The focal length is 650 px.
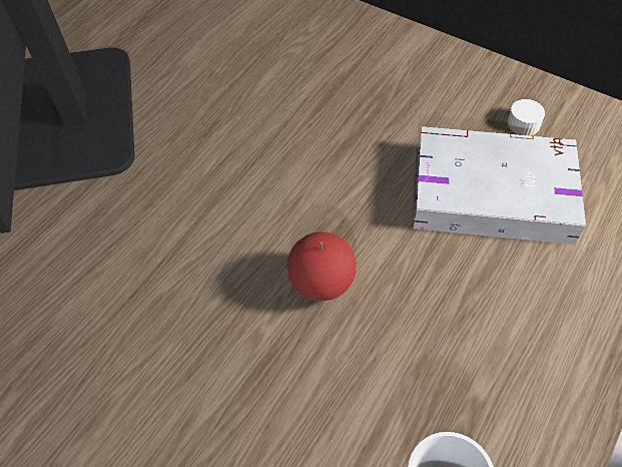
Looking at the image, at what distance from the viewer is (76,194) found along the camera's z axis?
0.753 m

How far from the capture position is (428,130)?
0.749 m

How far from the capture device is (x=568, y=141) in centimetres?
73.4

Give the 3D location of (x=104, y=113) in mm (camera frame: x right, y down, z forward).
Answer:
(-254, -147, 812)

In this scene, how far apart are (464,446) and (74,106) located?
57.7 centimetres

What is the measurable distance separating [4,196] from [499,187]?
48.5cm

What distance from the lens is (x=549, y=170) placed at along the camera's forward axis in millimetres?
711

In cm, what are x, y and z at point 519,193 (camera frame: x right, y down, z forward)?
(22.3, -4.2, 69.4)

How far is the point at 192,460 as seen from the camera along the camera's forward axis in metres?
0.579

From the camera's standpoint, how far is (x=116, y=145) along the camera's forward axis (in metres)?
0.781

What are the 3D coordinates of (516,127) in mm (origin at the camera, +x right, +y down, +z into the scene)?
(248, -128, 784)

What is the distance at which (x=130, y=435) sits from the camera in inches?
23.36

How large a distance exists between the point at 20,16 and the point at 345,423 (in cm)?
51.7

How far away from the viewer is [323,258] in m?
0.622

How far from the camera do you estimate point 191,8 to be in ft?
3.089
